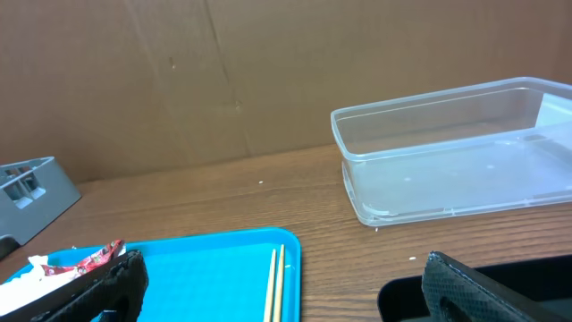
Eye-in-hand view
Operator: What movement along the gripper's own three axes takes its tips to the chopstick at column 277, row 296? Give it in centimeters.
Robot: 0.7 cm to the left; 18.1 cm down; 14.2 cm forward
